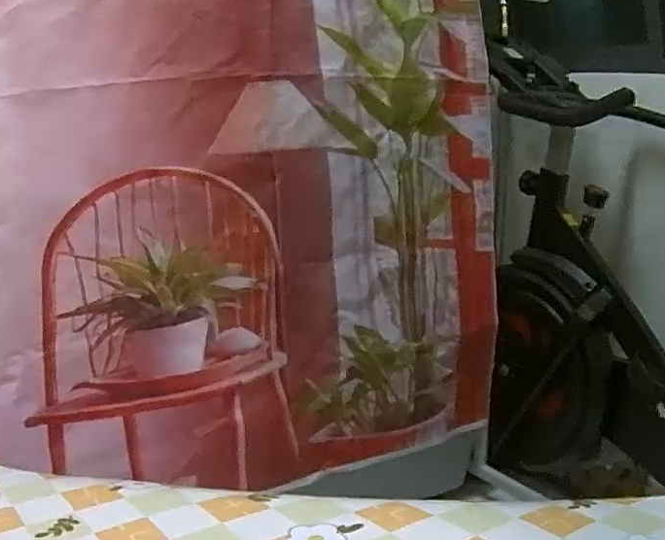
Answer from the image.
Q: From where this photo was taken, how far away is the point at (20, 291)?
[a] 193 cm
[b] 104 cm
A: [b] 104 cm
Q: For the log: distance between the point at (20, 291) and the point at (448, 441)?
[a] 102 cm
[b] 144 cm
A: [a] 102 cm
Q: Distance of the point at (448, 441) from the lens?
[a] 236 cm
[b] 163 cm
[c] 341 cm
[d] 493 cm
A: [b] 163 cm
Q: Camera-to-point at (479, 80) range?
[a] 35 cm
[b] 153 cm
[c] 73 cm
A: [b] 153 cm
